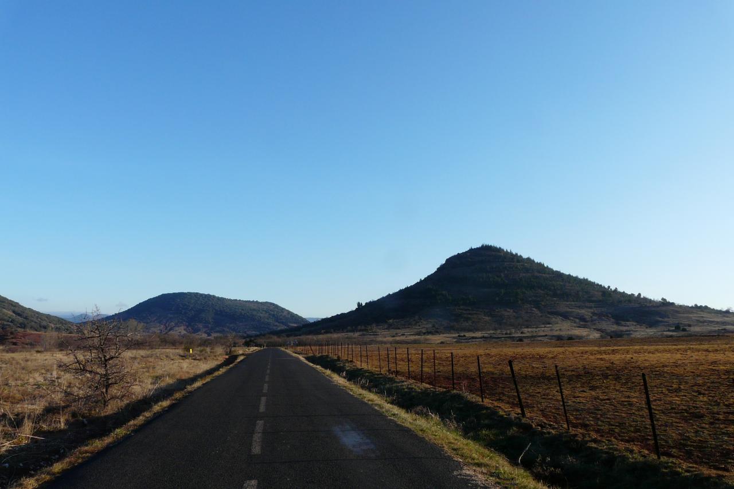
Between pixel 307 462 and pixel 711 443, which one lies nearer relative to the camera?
pixel 307 462

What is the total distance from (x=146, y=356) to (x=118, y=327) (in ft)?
112

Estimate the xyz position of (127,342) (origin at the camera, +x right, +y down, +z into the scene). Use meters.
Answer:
(-9.14, 3.73, 18.20)

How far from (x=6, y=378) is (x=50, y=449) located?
17.7 m

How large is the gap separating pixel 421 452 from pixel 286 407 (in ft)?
22.1

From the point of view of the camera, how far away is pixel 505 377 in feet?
85.7

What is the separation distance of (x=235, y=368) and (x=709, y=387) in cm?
2750

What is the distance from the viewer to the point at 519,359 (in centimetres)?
3928

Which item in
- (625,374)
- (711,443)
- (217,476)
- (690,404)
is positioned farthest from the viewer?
(625,374)

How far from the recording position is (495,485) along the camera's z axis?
7.56 metres

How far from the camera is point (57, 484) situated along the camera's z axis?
24.3 ft

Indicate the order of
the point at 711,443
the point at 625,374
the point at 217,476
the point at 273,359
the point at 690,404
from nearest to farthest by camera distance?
1. the point at 217,476
2. the point at 711,443
3. the point at 690,404
4. the point at 625,374
5. the point at 273,359

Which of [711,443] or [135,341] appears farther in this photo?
[135,341]

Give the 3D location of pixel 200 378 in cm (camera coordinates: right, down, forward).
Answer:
(-969, 781, 2781)

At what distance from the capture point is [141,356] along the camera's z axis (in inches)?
1809

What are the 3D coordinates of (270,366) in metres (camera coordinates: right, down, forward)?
(-7.16, 9.00, 35.41)

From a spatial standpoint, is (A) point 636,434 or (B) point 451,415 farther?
(B) point 451,415

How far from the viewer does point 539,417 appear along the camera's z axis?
48.3 ft

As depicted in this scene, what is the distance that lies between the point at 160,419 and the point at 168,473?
231 inches

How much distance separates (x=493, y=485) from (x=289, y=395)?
1185cm

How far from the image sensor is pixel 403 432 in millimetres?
11359

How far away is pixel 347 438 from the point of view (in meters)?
10.5

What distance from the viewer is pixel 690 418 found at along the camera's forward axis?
1416 centimetres
